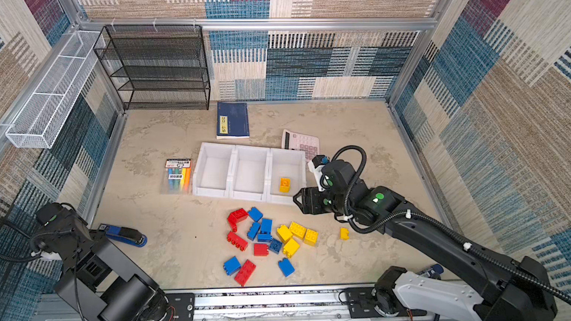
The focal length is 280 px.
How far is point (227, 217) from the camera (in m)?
0.88
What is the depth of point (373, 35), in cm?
103.1
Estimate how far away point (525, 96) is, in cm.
66.4
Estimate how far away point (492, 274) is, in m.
0.42
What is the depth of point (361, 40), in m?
1.05
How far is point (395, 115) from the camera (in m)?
1.24
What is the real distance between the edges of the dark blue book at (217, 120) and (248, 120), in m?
0.13
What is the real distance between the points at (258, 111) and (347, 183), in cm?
64.9
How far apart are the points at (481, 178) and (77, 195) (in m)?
1.24
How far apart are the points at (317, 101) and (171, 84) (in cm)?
63.9
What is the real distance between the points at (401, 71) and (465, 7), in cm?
31.4
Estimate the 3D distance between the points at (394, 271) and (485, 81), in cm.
56.9
